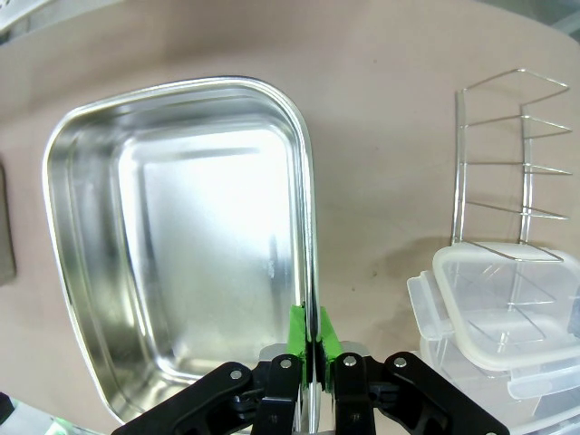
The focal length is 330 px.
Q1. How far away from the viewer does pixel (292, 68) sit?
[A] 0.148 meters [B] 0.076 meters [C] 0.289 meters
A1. [C] 0.289 meters

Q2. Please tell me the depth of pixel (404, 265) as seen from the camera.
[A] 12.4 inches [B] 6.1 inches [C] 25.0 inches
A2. [A] 12.4 inches

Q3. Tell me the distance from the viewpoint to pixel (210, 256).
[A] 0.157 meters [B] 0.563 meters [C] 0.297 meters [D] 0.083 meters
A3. [C] 0.297 meters

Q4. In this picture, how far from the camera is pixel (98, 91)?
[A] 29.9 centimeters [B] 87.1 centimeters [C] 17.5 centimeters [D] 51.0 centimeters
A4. [A] 29.9 centimeters

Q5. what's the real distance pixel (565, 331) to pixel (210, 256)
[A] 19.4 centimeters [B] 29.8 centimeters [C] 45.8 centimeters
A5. [C] 45.8 centimeters

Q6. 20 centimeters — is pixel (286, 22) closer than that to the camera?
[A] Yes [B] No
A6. [B] No

